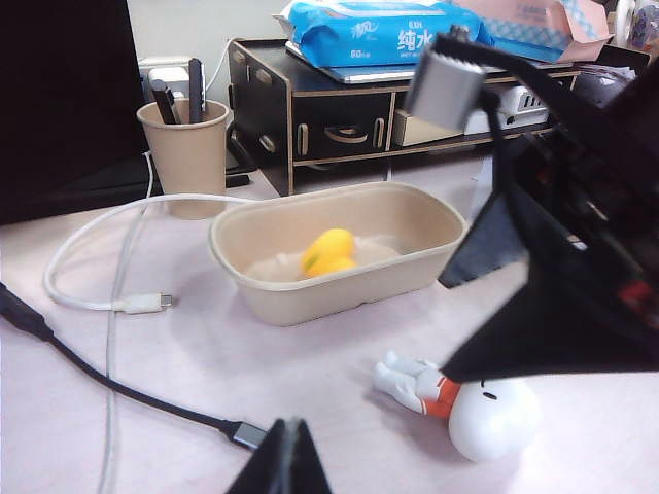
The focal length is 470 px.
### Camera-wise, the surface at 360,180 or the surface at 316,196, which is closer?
surface at 316,196

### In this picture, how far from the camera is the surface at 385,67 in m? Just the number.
0.460

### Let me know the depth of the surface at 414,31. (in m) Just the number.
0.451

